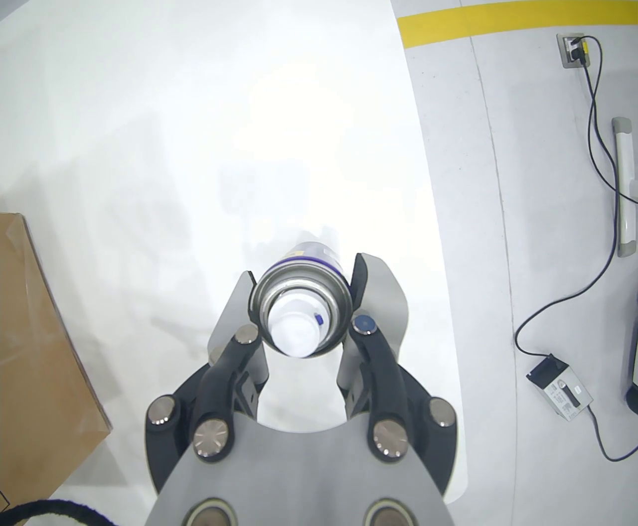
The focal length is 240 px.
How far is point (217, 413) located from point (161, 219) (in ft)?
0.593

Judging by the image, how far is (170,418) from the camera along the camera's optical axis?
66 mm

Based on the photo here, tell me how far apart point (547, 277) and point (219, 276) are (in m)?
1.090

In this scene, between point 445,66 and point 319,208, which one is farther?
point 445,66

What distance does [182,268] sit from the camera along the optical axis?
202 mm

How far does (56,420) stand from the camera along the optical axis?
0.192 m

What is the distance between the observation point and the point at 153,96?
0.178 meters

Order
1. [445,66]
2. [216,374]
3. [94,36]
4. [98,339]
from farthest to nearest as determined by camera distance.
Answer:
1. [445,66]
2. [98,339]
3. [94,36]
4. [216,374]

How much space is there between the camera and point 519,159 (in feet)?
2.461

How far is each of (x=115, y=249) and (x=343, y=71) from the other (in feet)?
0.767

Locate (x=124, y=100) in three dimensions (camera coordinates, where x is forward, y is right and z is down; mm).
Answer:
(180, -146, -124)

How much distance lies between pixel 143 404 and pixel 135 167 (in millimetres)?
222

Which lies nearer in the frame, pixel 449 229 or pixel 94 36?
pixel 94 36

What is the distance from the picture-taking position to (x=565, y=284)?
790 millimetres

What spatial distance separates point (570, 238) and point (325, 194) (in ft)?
3.542

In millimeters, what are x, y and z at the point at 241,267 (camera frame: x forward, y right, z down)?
(200, -58, 9)

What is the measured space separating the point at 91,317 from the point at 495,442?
135.2 cm

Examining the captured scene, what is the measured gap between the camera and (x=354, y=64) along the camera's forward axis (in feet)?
0.554

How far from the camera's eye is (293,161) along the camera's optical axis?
7.22 inches

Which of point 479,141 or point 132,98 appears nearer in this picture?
point 132,98

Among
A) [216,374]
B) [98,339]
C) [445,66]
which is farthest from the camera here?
[445,66]

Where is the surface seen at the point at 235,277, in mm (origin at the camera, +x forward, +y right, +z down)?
(202, -63, 17)

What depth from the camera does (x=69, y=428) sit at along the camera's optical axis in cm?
20.1
